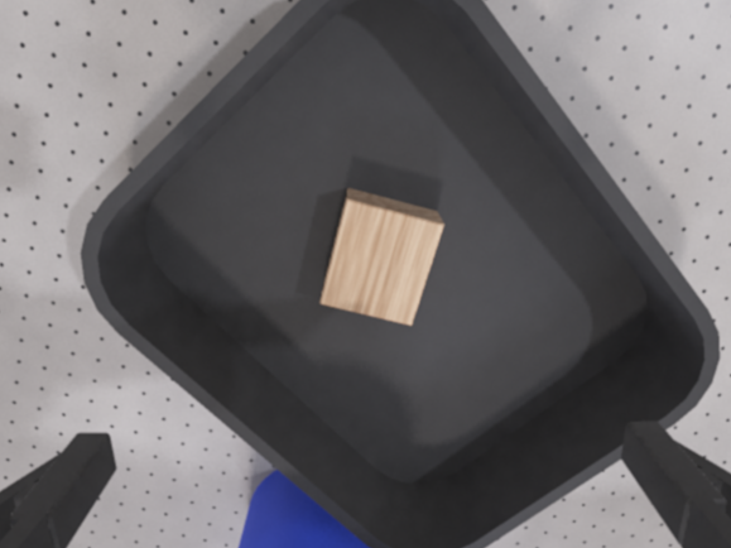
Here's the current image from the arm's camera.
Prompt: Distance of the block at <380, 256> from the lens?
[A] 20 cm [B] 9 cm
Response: [A]

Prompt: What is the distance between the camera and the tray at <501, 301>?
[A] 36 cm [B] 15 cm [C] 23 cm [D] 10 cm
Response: [C]

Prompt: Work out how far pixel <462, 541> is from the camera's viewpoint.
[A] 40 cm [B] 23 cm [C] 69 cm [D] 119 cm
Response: [B]

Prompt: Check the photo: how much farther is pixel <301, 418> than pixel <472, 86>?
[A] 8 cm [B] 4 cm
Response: [B]

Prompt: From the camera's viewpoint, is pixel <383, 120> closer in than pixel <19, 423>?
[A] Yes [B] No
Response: [A]

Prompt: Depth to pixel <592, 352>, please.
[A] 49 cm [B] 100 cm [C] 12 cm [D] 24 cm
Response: [D]

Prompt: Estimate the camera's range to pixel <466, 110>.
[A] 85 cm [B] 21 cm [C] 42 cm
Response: [B]

